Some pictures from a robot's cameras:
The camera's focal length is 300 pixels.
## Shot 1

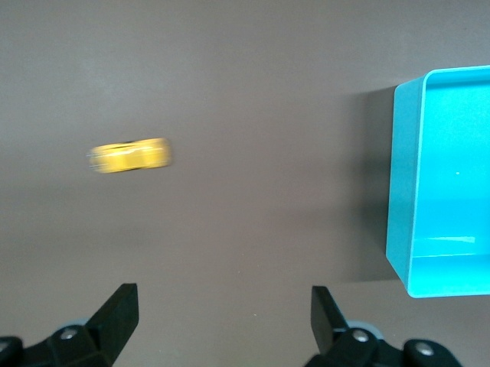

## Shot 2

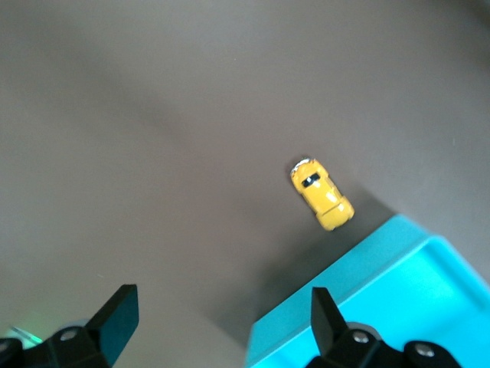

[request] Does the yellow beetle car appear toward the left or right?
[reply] right
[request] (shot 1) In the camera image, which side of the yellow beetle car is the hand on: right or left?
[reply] right
